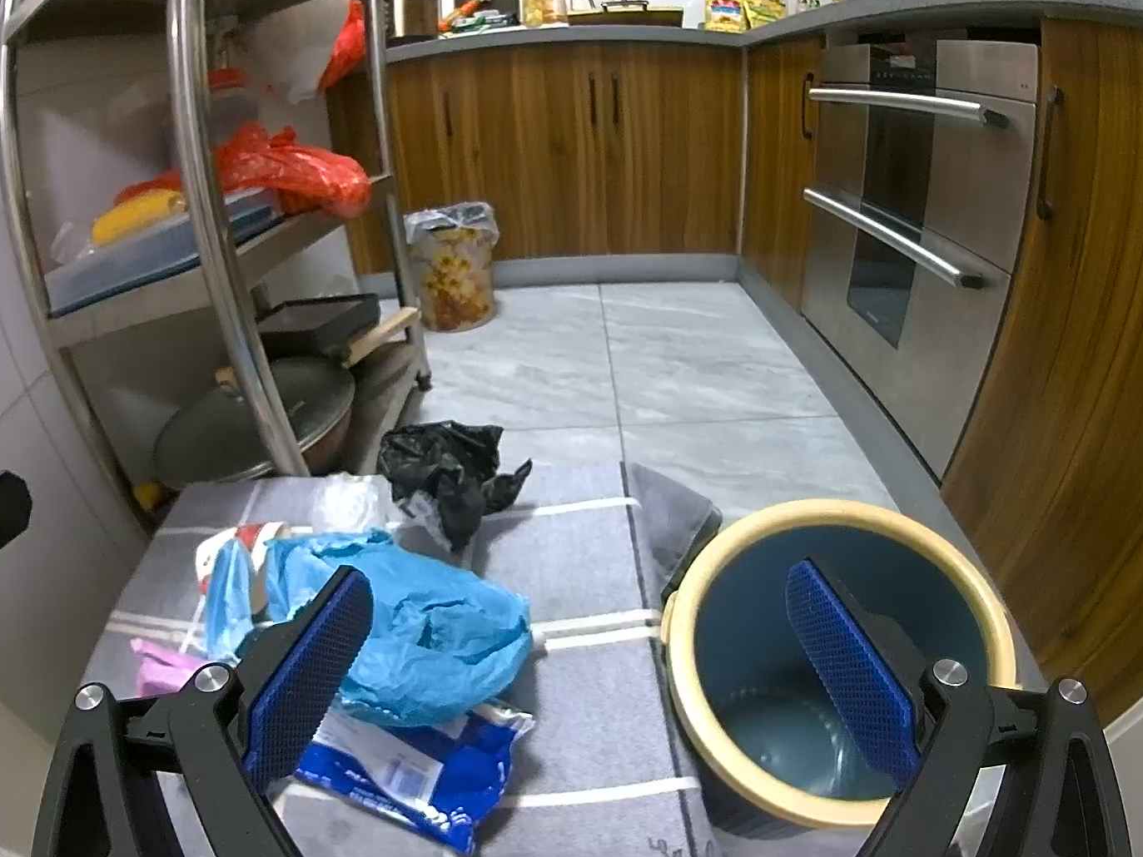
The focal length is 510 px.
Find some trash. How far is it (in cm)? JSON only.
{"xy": [443, 777], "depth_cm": 22.5}
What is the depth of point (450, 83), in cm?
117.1
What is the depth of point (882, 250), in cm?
70.6
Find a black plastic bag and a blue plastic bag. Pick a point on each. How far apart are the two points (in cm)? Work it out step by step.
Black plastic bag: pixel (443, 477), depth ≈ 36.0 cm
Blue plastic bag: pixel (452, 638), depth ≈ 26.0 cm
Gap in the image plane ≈ 8.5 cm
Depth gap = 36.0 - 26.0 = 10.0 cm
Total distance = √(gap in the image plane² + depth gap²) = √(8.5² + 10.0²) = 13.1 cm
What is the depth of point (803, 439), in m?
0.886
